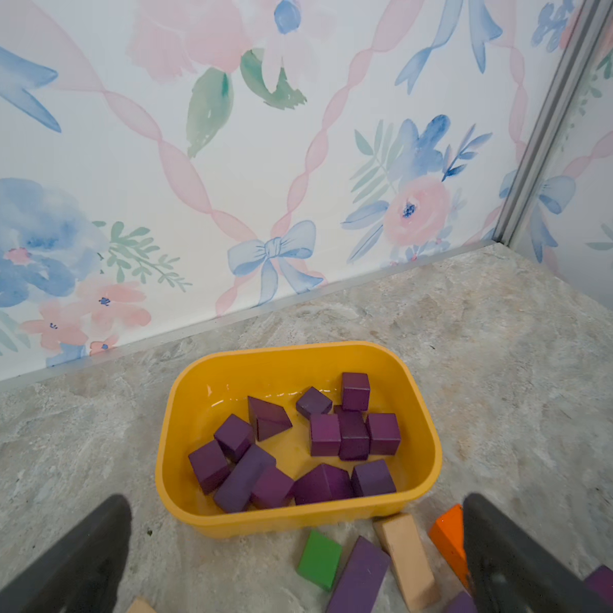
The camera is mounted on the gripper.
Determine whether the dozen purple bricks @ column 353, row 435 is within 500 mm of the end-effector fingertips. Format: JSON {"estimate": true}
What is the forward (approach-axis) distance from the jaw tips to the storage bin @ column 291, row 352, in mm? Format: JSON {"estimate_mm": 257}
